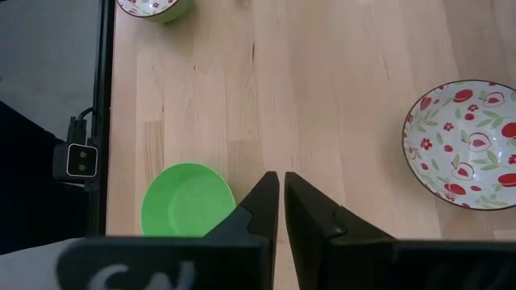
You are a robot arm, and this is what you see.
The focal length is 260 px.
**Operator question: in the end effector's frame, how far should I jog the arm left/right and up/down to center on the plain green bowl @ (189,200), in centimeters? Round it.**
10 cm left, 13 cm down

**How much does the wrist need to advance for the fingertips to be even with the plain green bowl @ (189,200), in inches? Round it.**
8 in

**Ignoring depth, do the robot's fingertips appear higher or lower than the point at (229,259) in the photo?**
higher

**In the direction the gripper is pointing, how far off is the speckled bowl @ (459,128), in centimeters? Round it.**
17 cm

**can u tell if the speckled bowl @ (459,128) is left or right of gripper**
right

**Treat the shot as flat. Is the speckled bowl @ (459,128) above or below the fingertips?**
above

